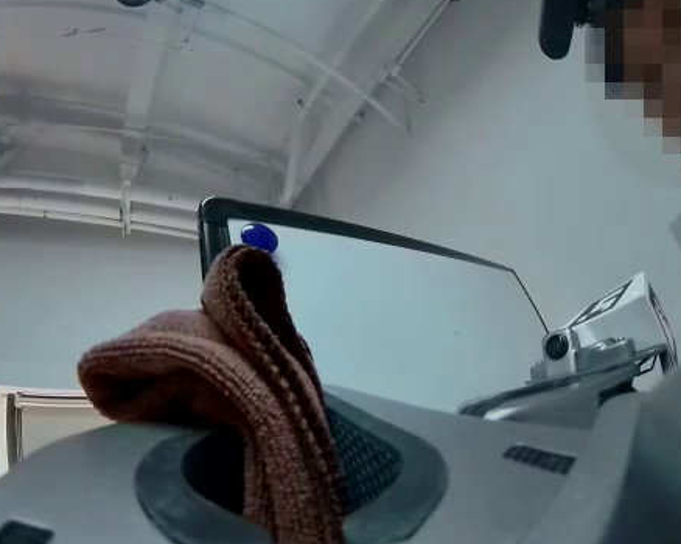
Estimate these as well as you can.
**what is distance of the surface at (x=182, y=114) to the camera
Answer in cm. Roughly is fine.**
140 cm

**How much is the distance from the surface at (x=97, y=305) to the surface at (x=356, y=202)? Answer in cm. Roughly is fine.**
213 cm

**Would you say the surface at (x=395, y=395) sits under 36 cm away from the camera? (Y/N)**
Y

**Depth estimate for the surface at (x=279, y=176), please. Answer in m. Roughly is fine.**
2.28 m

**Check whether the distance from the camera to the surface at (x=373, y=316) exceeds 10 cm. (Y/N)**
Y

